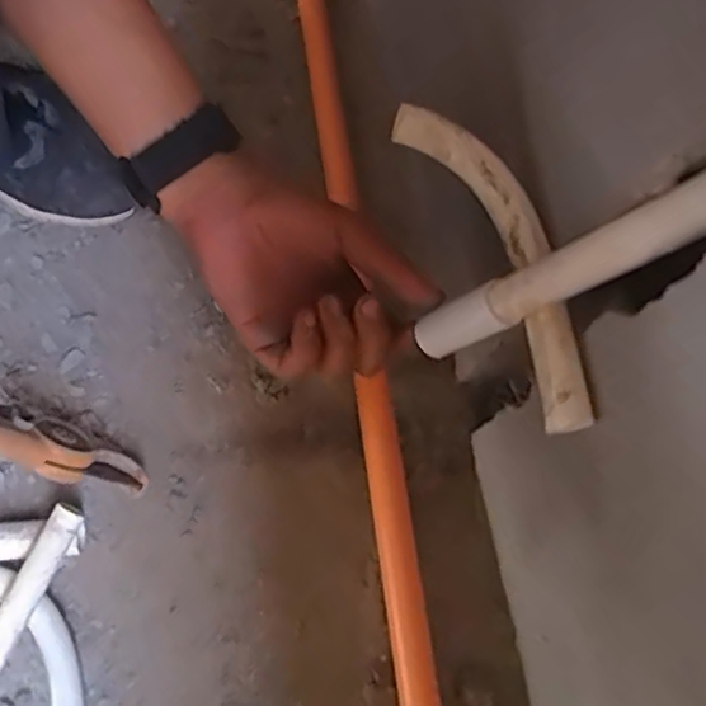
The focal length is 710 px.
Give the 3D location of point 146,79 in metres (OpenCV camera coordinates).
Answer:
(-0.109, -0.145, 0.359)

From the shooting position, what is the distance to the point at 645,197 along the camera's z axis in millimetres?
275

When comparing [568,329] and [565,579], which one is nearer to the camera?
[568,329]

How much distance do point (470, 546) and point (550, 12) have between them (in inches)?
13.97

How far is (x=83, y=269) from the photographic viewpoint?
54.9 cm

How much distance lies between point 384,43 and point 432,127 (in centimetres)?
29.9

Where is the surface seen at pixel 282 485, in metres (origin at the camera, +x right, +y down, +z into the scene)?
(-0.052, 0.095, 0.521)

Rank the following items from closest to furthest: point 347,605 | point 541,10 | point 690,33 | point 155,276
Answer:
1. point 690,33
2. point 541,10
3. point 347,605
4. point 155,276

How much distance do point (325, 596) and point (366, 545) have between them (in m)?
0.043

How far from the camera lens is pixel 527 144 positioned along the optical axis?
1.181 feet

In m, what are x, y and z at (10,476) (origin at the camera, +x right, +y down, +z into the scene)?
(-0.244, 0.088, 0.494)

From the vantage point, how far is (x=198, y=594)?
19.28 inches

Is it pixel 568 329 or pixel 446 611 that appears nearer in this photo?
pixel 568 329

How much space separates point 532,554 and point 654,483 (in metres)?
0.152

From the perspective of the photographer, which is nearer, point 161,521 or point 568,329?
point 568,329

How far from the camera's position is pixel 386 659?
1.587 ft

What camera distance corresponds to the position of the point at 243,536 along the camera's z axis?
0.507m

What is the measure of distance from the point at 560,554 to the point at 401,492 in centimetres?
12.5

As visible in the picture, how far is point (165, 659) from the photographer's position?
47.4 centimetres

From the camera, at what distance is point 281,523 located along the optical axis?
0.513m

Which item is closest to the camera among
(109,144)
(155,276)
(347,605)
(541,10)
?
(541,10)

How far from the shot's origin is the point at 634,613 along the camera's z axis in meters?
0.337

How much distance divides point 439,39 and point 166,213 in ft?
0.788
